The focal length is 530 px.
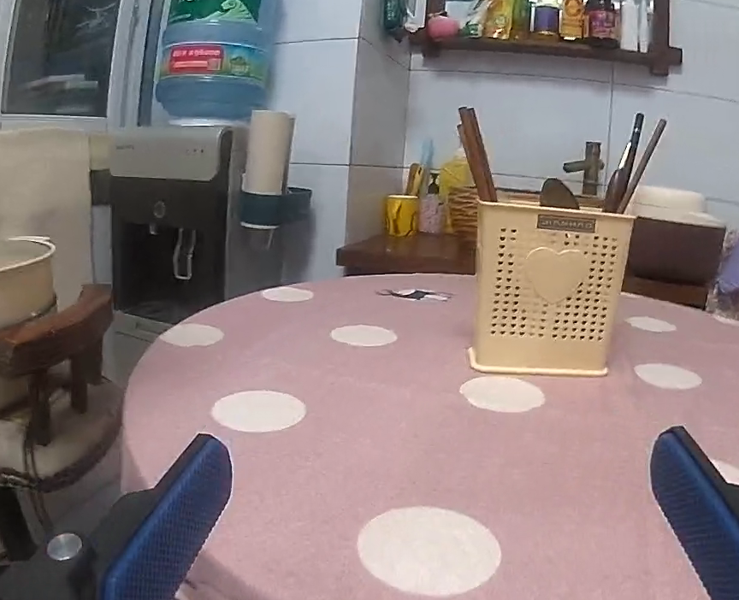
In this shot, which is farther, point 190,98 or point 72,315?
point 190,98

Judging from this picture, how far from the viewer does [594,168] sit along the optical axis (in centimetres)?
126.7

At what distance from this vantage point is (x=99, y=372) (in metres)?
0.636

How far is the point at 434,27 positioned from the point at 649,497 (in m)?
1.371

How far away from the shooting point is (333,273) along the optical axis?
1240 mm

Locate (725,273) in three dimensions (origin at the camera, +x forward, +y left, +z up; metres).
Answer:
(0.873, -0.707, 0.049)

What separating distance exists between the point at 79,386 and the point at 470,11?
134.6 centimetres

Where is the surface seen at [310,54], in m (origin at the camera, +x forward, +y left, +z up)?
(1.141, 0.154, 0.576)

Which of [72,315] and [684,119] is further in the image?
[684,119]

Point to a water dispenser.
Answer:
[180, 226]

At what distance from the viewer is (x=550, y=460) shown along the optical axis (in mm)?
320

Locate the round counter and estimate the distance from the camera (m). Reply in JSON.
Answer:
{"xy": [355, 448], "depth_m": 0.339}

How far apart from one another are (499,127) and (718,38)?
28.59 inches

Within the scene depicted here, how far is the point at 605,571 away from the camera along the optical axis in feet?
0.699

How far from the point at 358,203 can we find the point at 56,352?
876 millimetres

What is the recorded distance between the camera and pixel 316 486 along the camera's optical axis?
11.54 inches

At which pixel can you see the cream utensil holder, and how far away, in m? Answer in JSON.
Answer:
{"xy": [553, 294], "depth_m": 0.446}

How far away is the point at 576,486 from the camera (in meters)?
0.287

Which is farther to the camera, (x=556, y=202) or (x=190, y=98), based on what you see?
(x=190, y=98)

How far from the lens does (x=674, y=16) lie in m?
1.151
